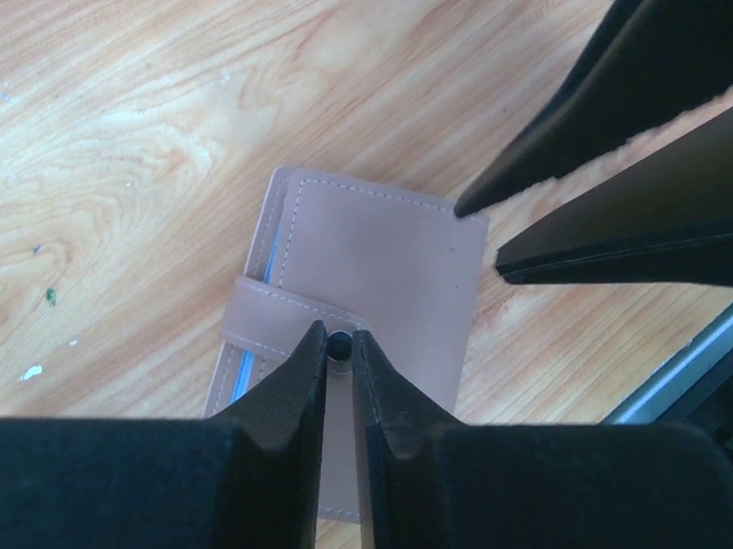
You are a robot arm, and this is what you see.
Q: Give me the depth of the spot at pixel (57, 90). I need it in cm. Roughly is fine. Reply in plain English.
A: 17 cm or so.
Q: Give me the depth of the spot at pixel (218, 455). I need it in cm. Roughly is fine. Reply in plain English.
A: 3 cm or so.
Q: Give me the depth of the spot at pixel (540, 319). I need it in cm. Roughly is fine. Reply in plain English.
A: 19 cm or so.
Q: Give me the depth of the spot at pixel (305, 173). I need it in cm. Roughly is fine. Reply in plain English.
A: 18 cm or so.
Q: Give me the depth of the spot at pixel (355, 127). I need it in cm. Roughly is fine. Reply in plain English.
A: 18 cm or so.
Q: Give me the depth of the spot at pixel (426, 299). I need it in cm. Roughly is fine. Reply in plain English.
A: 18 cm or so.
